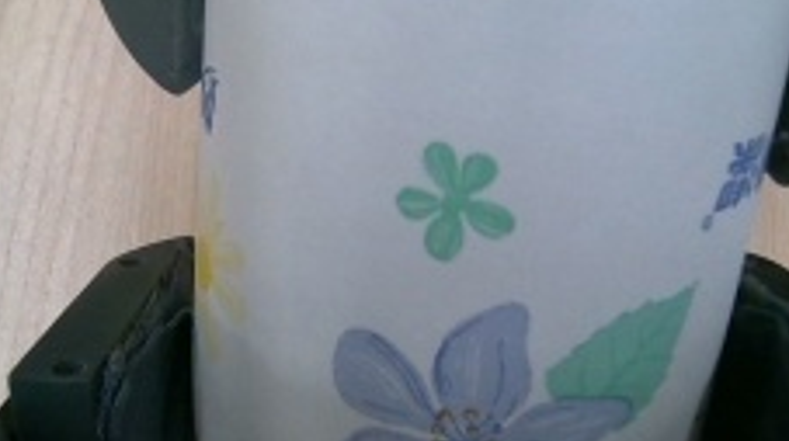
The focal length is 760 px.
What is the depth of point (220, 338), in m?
0.064
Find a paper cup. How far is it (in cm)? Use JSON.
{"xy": [498, 46], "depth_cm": 4.6}
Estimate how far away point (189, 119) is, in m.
0.168
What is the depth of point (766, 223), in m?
0.183
